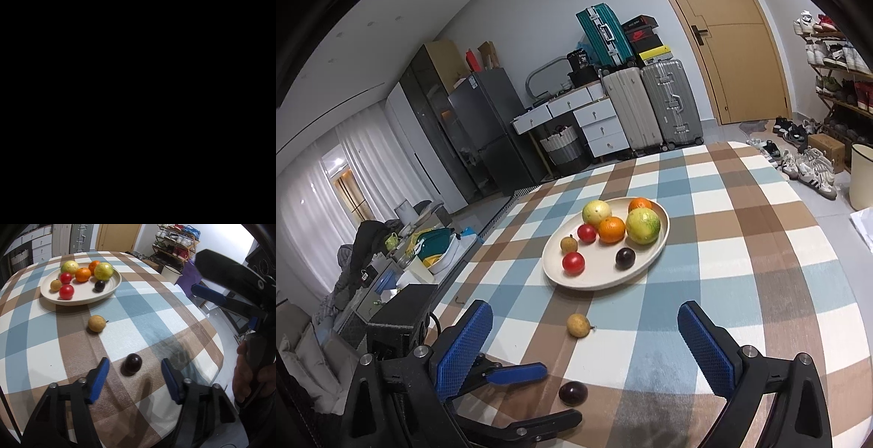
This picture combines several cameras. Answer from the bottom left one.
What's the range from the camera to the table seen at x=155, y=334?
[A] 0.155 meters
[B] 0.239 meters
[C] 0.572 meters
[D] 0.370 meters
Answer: B
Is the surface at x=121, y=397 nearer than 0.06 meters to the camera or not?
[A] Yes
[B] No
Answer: B
